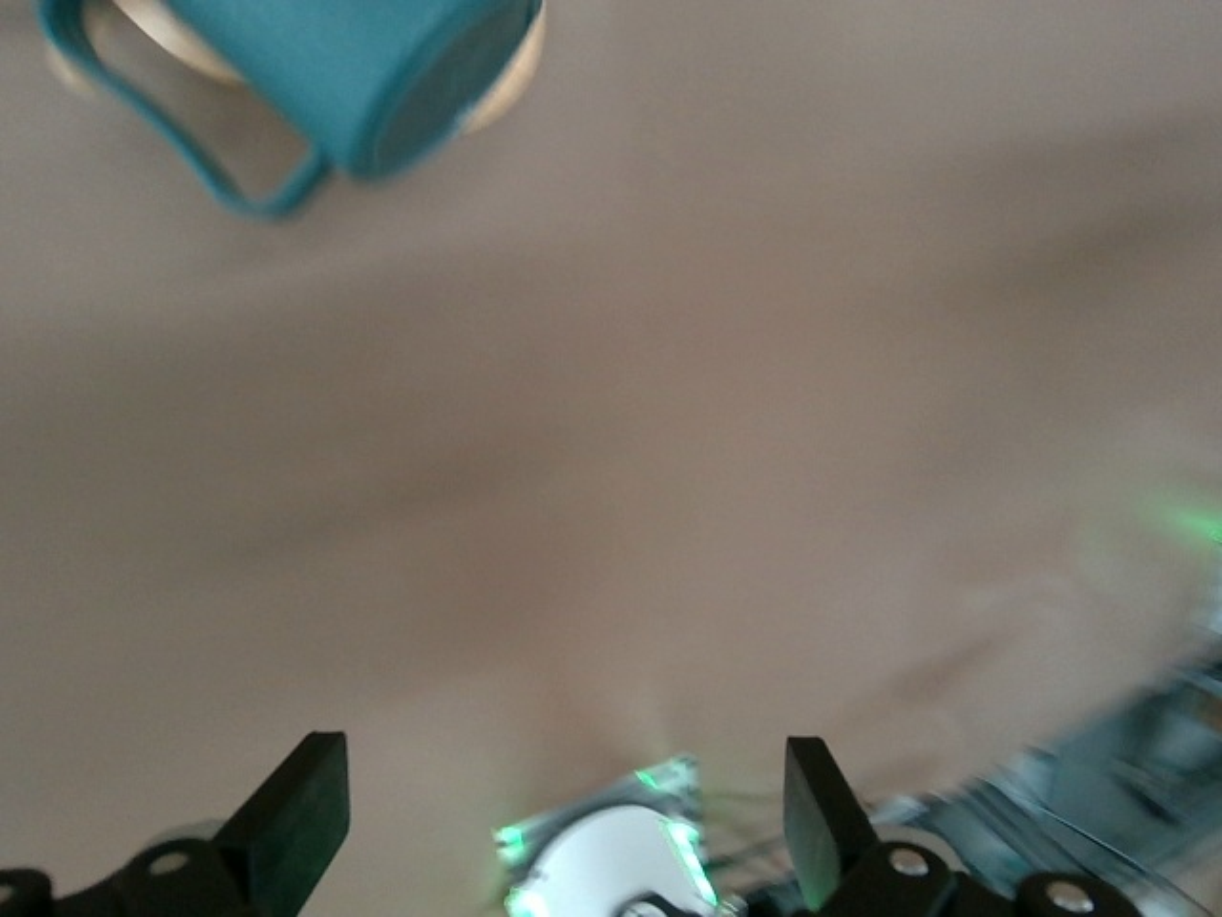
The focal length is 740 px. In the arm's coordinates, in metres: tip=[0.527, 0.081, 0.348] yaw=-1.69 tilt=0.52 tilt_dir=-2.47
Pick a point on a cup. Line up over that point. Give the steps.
Cup: pixel (344, 79)
Where the gripper would land: (385, 346)
Gap right in the picture ~ -0.014 m
Gap up in the picture ~ 0.139 m
Picture right, in the arm's axes = (cos(yaw), sin(yaw)) = (cos(-1.69), sin(-1.69)) = (-0.119, -0.993)
Picture up, in the arm's axes = (-sin(yaw), cos(yaw)) = (0.993, -0.119)
Move = gap right * picture right + gap up * picture up = -0.014 * (-0.119, -0.993) + 0.139 * (0.993, -0.119) = (0.140, -0.003) m
Goal = tip + move = (0.527, 0.081) + (0.140, -0.003) = (0.667, 0.078) m
Length of the move = sqrt(0.140**2 + (-0.003)**2) = 0.140 m
Already lined up (within 0.02 m)? 0.140 >= 0.02, so no
